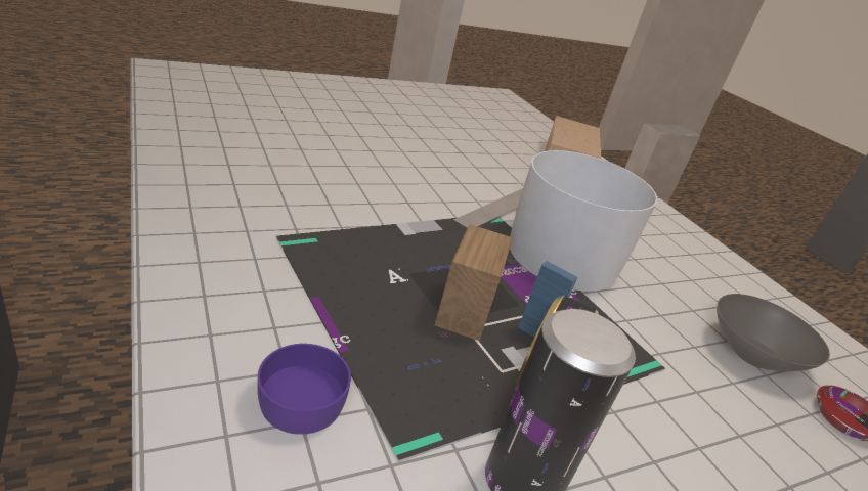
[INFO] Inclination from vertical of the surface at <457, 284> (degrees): 0
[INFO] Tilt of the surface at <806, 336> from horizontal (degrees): 58
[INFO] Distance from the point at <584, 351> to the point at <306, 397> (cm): 20.2
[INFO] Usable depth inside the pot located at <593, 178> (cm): 9.7
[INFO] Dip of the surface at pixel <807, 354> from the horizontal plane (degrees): 49
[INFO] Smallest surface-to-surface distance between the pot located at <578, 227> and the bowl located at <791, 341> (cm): 9.5
